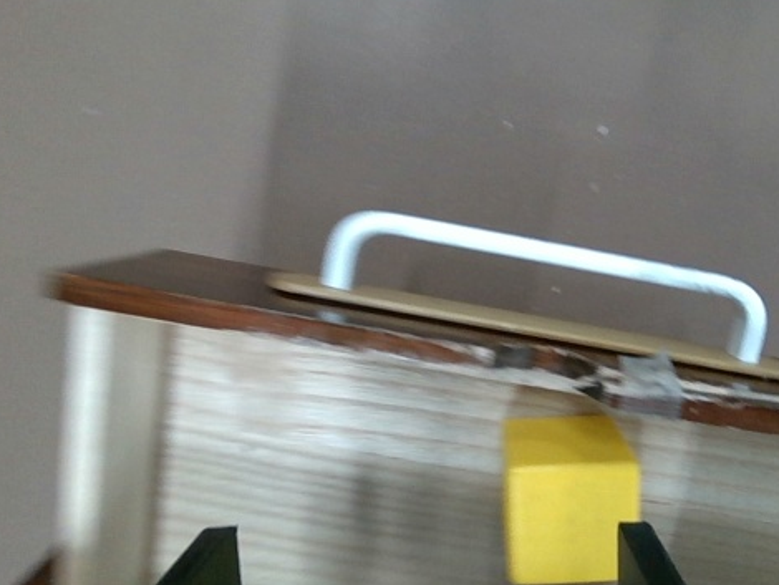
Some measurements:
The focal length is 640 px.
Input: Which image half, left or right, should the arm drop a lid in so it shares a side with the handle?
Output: right
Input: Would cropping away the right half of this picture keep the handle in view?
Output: no
